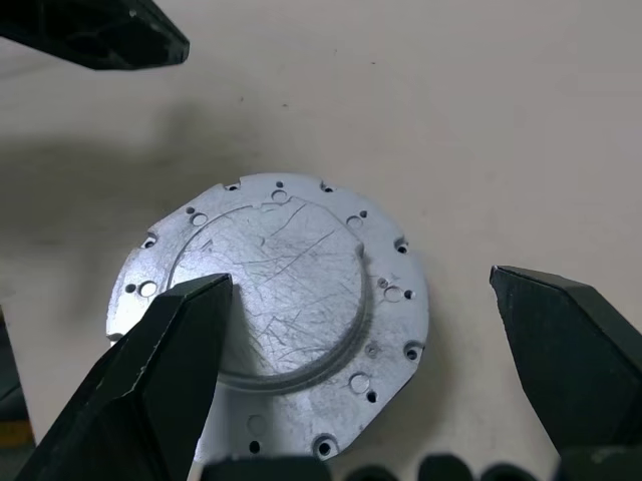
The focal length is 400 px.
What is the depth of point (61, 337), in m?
0.141
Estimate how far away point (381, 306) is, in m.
0.104
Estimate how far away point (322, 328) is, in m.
0.097
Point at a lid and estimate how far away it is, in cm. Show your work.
Position in the image: (276, 301)
Edges: (195, 197), (357, 437)
Span in the image = √((357 - 195)² + (437 - 197)²) = 290 px
Actual span ≈ 8.0 cm
Depth = focal length × actual span / span in the image = 400 × 8.0 / 290 = 11.0 cm
